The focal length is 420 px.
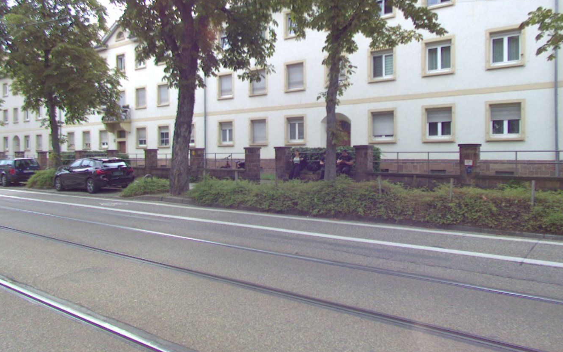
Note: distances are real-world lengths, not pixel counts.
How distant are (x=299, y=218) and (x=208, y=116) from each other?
19.3 m

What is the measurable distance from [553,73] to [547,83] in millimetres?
437

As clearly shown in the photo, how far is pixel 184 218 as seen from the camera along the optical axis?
32.9 ft

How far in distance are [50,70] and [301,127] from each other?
12.8m

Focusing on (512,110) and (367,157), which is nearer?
(367,157)

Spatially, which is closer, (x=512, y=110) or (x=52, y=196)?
(x=52, y=196)

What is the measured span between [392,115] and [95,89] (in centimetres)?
1400

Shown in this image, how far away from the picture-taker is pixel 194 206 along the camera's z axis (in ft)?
42.9

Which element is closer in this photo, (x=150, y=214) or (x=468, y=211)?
(x=468, y=211)

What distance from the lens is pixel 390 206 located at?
9732mm

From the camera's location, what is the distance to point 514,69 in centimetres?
1753

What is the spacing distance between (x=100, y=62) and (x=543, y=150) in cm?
2087

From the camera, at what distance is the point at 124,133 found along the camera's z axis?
35.1 m

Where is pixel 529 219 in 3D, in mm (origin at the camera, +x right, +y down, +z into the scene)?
(4671, 799, 8101)

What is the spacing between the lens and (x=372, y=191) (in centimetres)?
1027

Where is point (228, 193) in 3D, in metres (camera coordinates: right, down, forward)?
(-1.57, 0.51, 12.71)

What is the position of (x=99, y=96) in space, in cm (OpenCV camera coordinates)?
(-834, -355, 1922)

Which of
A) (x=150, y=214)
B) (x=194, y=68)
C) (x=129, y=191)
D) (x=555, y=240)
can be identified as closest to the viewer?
(x=555, y=240)

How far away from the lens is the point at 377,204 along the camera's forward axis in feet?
32.7

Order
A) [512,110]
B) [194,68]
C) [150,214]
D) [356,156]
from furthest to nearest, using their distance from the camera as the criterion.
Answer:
[512,110] → [356,156] → [194,68] → [150,214]

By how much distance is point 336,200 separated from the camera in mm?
10615

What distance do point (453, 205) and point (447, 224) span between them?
381 mm

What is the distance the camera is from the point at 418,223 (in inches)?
357
